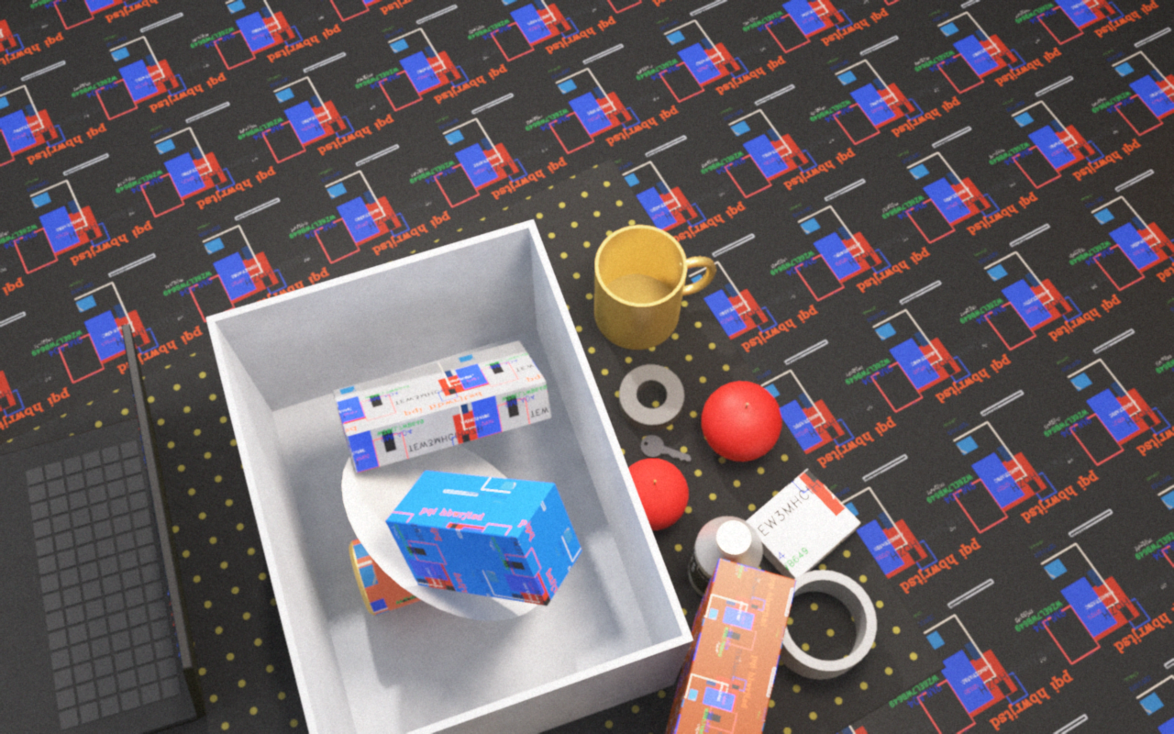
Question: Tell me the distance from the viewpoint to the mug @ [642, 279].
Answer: It's about 1322 mm away.

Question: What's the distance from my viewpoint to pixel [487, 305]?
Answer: It's 1211 mm away.

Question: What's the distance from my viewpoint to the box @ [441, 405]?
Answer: I'd say 1071 mm.

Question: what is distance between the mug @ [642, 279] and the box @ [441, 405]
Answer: My estimate is 339 mm.

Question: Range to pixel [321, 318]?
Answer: I'd say 1121 mm.

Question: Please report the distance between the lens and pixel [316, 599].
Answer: About 1149 mm from the camera.

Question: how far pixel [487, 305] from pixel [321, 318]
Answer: I'd say 172 mm.

